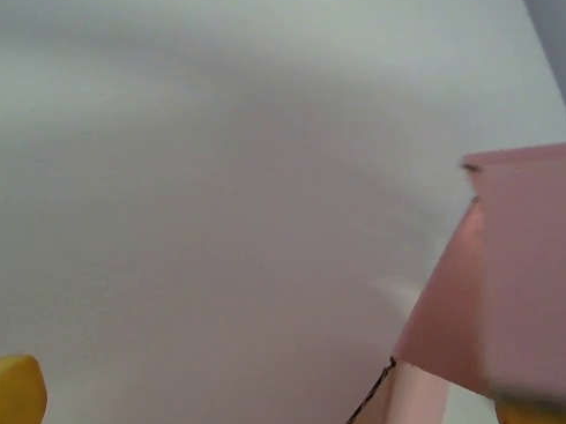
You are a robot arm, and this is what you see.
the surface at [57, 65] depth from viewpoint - 18.4 centimeters
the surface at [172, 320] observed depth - 18.4 centimeters
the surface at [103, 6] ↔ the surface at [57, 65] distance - 4.2 centimeters
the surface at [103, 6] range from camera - 20.6 centimeters
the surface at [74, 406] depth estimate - 15.3 centimeters
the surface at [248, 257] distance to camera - 21.8 centimeters
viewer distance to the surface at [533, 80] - 56.0 centimeters
